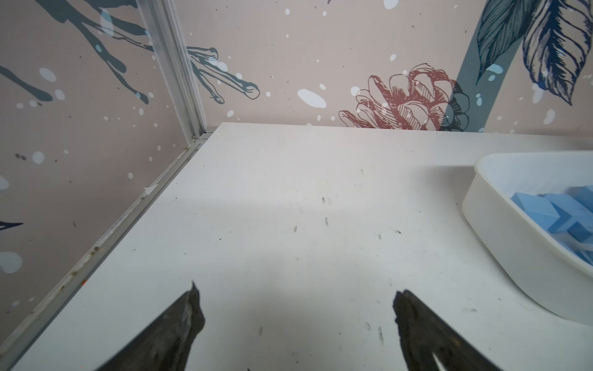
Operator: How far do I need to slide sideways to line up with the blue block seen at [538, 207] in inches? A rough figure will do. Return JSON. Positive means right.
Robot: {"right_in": 10}
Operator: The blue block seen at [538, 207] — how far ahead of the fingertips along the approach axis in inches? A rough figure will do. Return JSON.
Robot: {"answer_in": 5}
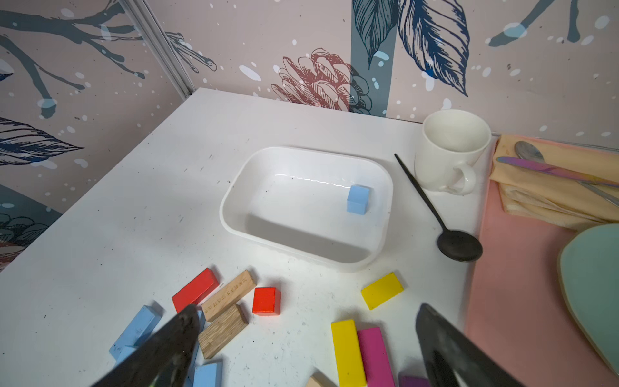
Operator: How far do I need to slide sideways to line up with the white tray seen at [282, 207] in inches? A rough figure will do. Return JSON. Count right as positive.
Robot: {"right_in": -2}
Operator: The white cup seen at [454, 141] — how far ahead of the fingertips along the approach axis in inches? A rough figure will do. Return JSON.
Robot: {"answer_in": 11}
